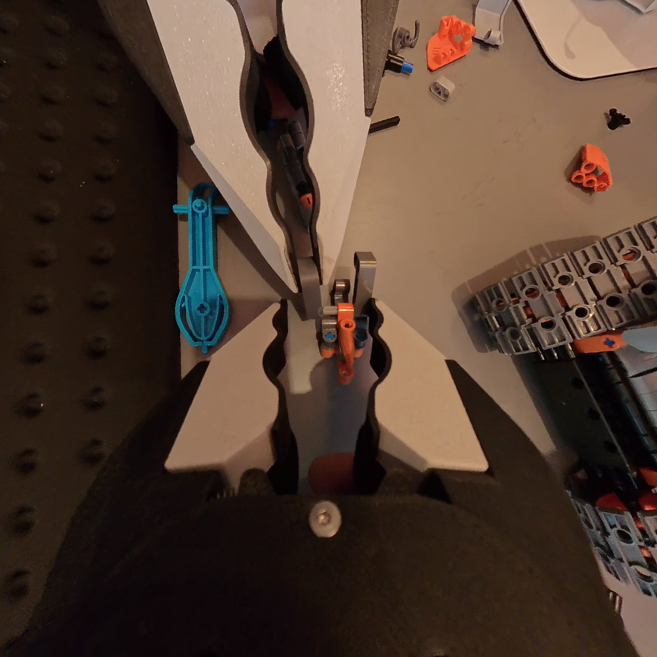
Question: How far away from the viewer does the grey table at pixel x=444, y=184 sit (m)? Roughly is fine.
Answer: About 0.19 meters.

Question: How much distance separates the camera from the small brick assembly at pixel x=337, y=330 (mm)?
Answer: About 137 millimeters.

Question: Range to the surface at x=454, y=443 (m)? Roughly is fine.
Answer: About 0.07 meters.

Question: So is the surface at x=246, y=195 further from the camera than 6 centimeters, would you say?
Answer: Yes.

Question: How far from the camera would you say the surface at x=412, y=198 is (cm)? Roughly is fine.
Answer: About 18 centimeters.

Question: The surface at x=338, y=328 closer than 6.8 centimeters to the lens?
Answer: No.

